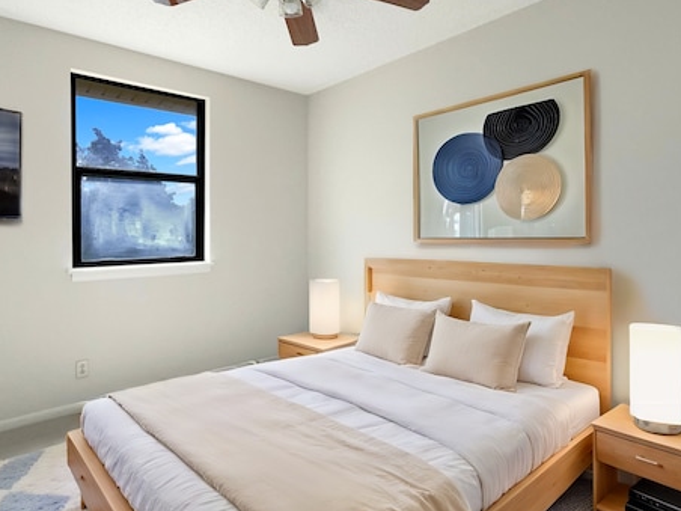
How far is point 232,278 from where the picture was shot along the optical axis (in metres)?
3.99

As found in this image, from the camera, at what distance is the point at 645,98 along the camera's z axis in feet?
7.46

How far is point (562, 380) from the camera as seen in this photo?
7.77ft

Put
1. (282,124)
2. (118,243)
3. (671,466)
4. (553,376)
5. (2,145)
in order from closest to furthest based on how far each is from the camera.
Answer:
(671,466) < (553,376) < (2,145) < (118,243) < (282,124)

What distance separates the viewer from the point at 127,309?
11.3 ft

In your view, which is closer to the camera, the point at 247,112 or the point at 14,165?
the point at 14,165

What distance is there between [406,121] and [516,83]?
879 millimetres

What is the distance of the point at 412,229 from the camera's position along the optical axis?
11.3 feet

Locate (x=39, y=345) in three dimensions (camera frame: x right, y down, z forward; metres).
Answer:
(-2.00, 0.61, 3.08)

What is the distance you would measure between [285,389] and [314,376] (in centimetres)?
21

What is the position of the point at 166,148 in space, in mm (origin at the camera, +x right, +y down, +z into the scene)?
(-1385, -844, 3769)

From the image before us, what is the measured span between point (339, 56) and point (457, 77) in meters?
0.91

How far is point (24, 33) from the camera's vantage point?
3035 mm

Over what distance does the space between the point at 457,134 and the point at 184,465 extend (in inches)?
99.5

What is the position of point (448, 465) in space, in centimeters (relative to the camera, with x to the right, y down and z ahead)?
(38, 74, 156)

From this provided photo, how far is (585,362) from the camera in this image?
7.96 feet

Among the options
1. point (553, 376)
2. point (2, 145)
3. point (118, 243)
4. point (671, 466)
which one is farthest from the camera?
point (118, 243)

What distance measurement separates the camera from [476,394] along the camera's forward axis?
218cm

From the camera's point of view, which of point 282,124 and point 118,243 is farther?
point 282,124

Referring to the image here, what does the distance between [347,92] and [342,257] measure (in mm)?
1401

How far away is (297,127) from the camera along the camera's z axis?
4.42 m

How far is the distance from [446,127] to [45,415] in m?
3.35

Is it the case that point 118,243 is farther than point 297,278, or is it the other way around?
point 297,278
